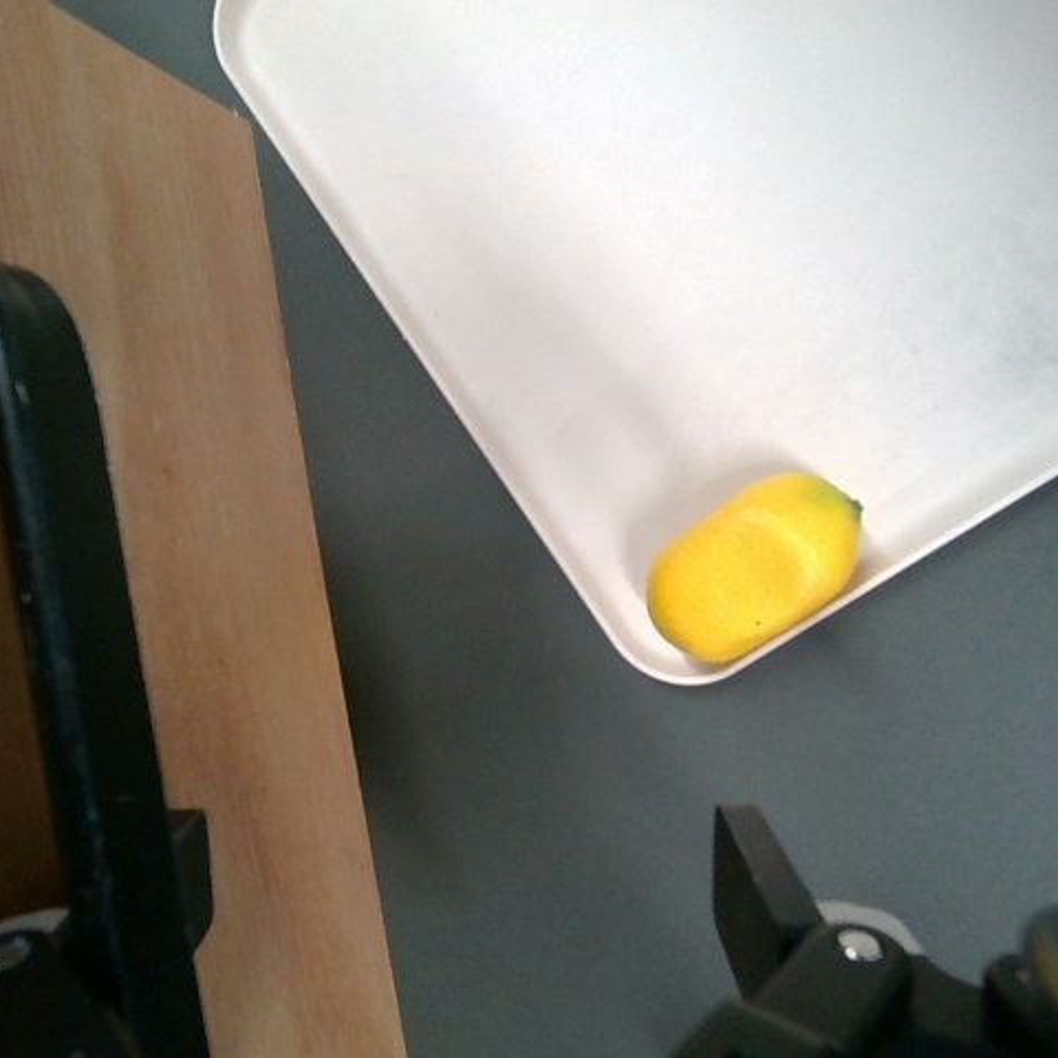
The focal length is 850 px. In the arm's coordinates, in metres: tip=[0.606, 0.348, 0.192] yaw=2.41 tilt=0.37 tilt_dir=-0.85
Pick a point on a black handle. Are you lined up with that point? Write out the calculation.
Black handle: at (128, 946)
Where the gripper would land: (654, 634)
Gap right in the picture ≈ -0.020 m
Gap up in the picture ≈ 0.004 m
Picture right, in the arm's axes = (cos(yaw), sin(yaw)) = (cos(2.41), sin(2.41)) = (-0.744, 0.668)
Picture up, in the arm's axes = (-sin(yaw), cos(yaw)) = (-0.668, -0.744)
Move = gap right × picture right + gap up × picture up = -0.020 × (-0.744, 0.668) + 0.004 × (-0.668, -0.744) = (0.012, -0.016) m
New position = tip + move = (0.606, 0.348) + (0.012, -0.016) = (0.618, 0.332) m
Distance to move = √(0.012² + (-0.016)²) = 0.02000 m
Lined up (within 0.02 m)? 0.02000 ≥ 0.02, so no
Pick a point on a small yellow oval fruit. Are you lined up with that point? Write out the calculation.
Small yellow oval fruit: at (770, 556)
Where the gripper would land: (654, 634)
Gap right in the picture ≈ 0.042 m
Gap up in the picture ≈ 0.031 m
Picture right, in the arm's axes = (cos(yaw), sin(yaw)) = (cos(2.41), sin(2.41)) = (-0.744, 0.668)
Picture up, in the arm's axes = (-sin(yaw), cos(yaw)) = (-0.668, -0.744)
Move = gap right × picture right + gap up × picture up = 0.042 × (-0.744, 0.668) + 0.031 × (-0.668, -0.744) = (-0.052, 0.005) m
New position = tip + move = (0.606, 0.348) + (-0.052, 0.005) = (0.554, 0.353) m
Distance to move = √((-0.052)² + 0.005²) = 0.052 m
Lined up (within 0.02 m)? 0.052 ≥ 0.02, so no
